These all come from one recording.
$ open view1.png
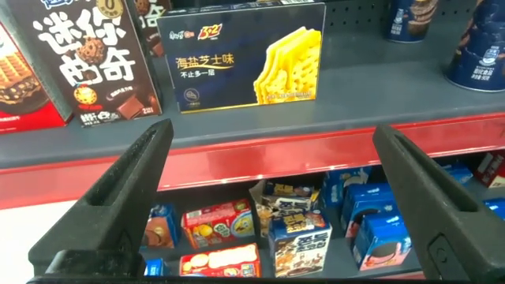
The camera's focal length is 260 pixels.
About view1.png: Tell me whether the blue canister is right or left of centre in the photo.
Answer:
right
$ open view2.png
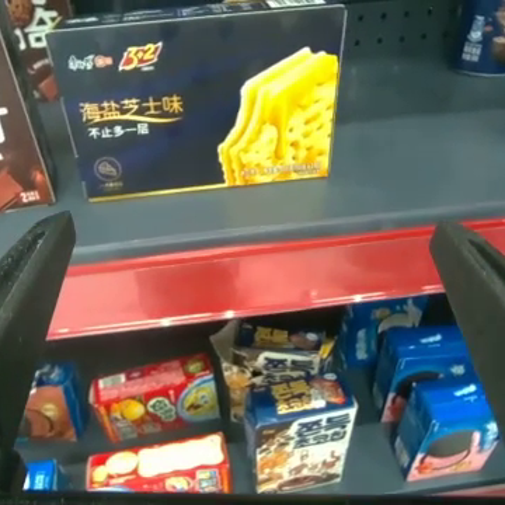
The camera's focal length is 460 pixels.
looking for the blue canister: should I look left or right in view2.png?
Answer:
right
